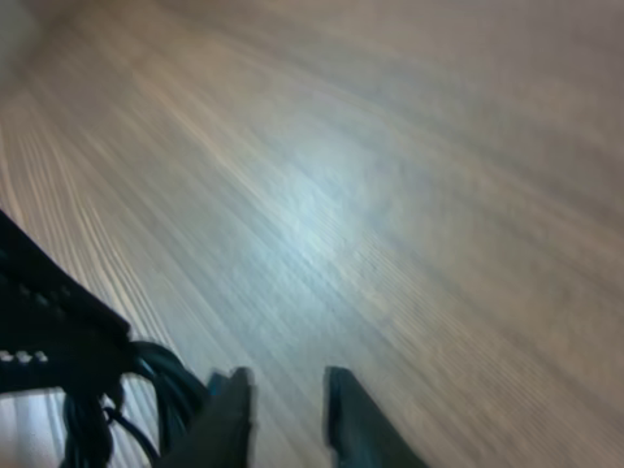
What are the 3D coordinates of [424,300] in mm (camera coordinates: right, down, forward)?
(75, 45, 285)

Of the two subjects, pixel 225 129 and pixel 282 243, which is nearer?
pixel 282 243

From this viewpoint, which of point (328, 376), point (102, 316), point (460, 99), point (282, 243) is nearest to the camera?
point (102, 316)

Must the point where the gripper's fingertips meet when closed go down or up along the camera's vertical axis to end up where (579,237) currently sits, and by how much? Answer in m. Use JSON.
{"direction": "up", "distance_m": 0.033}

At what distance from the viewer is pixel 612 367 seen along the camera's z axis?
0.239 m

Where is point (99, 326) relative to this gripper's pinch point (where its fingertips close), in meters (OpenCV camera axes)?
(-0.067, -0.004, 0.043)

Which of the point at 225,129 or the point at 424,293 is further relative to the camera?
the point at 225,129

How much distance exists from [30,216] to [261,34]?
32.9 cm

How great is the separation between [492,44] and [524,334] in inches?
10.36

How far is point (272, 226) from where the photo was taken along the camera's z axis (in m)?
0.348

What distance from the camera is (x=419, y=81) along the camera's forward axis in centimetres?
38.4

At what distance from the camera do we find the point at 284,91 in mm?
427

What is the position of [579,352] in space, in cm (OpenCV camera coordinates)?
(15.3, 6.8, 24.7)

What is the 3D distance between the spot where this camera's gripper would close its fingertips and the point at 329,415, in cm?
18.3

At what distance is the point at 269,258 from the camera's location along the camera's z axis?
33.4cm

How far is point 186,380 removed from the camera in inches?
5.84

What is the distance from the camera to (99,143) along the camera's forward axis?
0.470 m

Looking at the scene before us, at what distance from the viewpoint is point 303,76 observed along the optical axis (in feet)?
1.414

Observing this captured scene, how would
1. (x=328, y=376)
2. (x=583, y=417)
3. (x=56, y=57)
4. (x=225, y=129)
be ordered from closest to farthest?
(x=583, y=417)
(x=328, y=376)
(x=225, y=129)
(x=56, y=57)

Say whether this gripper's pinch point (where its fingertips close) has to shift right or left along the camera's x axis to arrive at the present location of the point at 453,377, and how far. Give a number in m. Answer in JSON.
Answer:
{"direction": "right", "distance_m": 0.089}

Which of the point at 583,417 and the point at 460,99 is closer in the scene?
the point at 583,417

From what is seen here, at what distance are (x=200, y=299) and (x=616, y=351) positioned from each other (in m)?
0.275

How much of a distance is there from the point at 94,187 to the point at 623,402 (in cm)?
46.7

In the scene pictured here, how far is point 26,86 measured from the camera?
1.927 ft

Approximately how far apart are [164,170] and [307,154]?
0.492 feet

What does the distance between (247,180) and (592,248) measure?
0.267 meters

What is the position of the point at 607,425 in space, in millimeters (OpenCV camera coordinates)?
(156, 101, 227)
